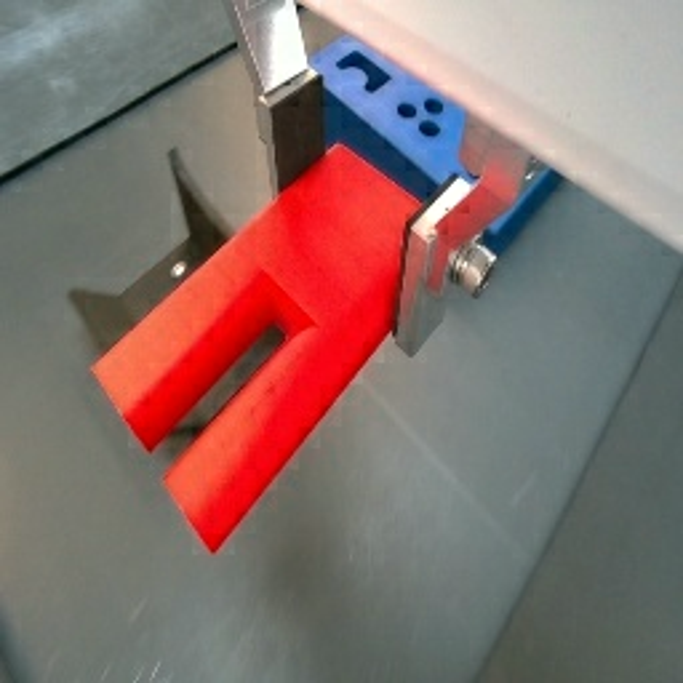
Prompt: depth of the point at column 30, row 478
A rough figure will do. Don't use digits.
Response: Eleven inches

Prompt: Which is farther out, the point at column 620, row 620 or the point at column 289, row 233?
Response: The point at column 620, row 620

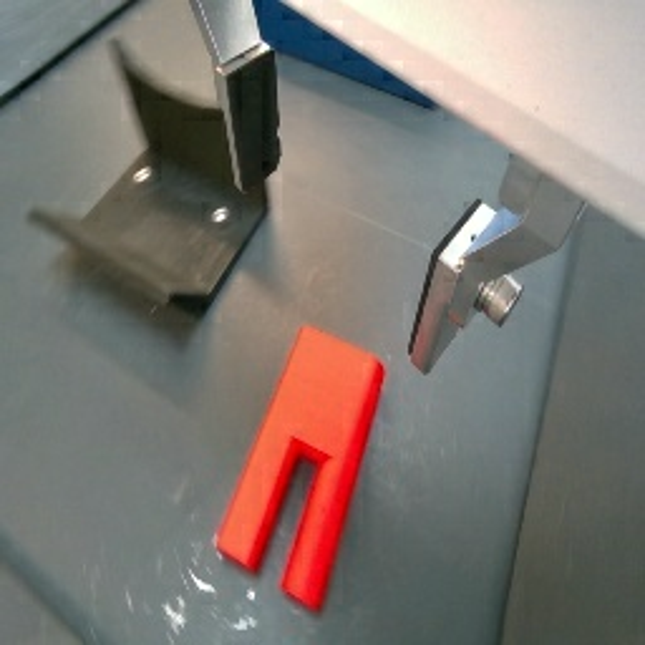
Prompt: depth of the point at column 306, row 104
A rough figure will do. Don't use digits.
Response: Fourteen inches

Prompt: Which is farther out, the point at column 31, row 394 or the point at column 250, row 36?
Response: The point at column 31, row 394

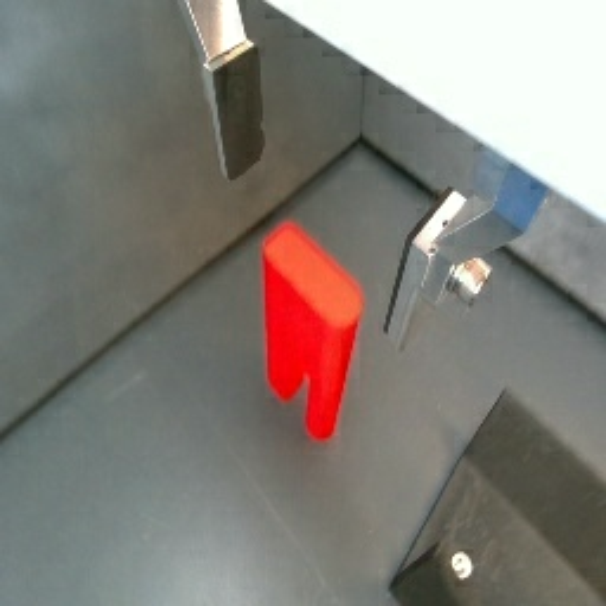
Prompt: depth of the point at column 166, row 278
A rough figure will do. Don't use digits.
Response: Eleven inches

Prompt: Which is farther out, the point at column 550, row 436 or the point at column 344, row 223?
Response: The point at column 344, row 223

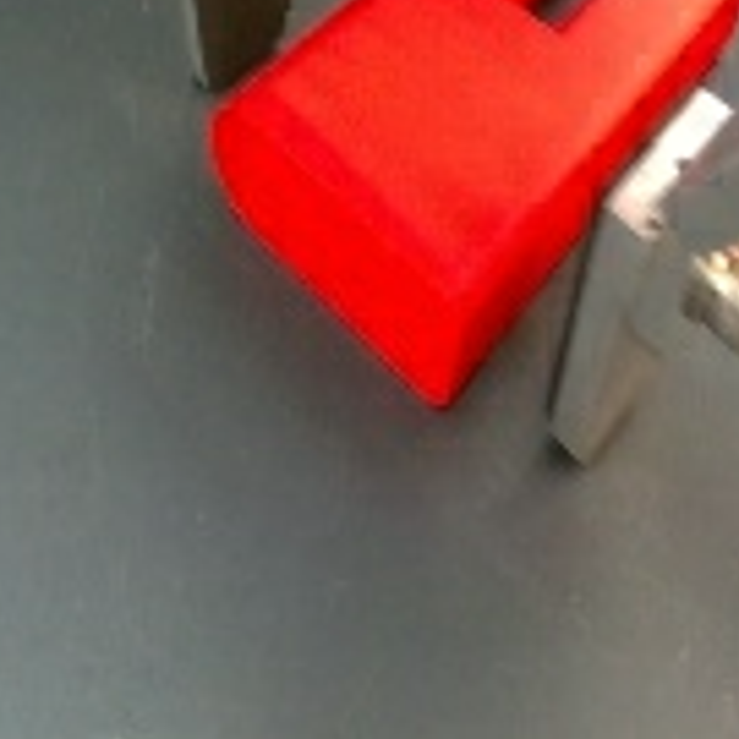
Prompt: depth of the point at column 221, row 232
A rough figure will do. Don't use digits.
Response: Six inches

Prompt: Which is farther out, the point at column 451, row 156 or the point at column 46, row 648?
Response: The point at column 451, row 156

